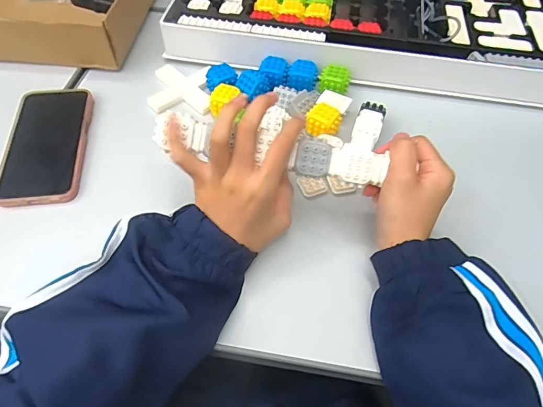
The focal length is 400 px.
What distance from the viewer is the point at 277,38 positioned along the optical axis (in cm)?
52.8

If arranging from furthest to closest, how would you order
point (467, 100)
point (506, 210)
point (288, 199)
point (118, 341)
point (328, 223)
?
1. point (467, 100)
2. point (506, 210)
3. point (328, 223)
4. point (288, 199)
5. point (118, 341)

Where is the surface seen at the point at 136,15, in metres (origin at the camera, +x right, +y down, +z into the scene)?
(-0.196, -0.272, 0.583)

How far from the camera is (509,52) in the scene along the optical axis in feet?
1.704

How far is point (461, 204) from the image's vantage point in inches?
19.72

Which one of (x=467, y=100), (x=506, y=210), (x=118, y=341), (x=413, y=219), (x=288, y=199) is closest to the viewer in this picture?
(x=118, y=341)

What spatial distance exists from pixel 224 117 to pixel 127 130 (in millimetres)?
227

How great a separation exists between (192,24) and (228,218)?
0.319m

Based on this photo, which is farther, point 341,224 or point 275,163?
point 341,224

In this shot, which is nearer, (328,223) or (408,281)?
(408,281)

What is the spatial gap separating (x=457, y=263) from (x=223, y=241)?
0.201 metres

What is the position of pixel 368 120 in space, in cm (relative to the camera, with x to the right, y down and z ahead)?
(11.1, -9.5, 46.5)

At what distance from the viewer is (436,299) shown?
1.004 ft

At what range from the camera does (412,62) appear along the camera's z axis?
1.733ft

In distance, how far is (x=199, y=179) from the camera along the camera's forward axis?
1.142 ft

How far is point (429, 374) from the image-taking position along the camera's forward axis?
0.969 ft

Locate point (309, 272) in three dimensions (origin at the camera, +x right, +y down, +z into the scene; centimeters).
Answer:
(3.7, 6.8, 39.3)

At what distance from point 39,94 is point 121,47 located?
121 mm

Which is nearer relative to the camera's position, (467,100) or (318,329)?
(318,329)

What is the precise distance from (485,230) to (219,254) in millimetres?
333

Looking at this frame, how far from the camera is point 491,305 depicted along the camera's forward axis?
0.325 metres

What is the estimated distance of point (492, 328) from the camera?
314 mm

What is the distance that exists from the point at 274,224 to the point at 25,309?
212 millimetres
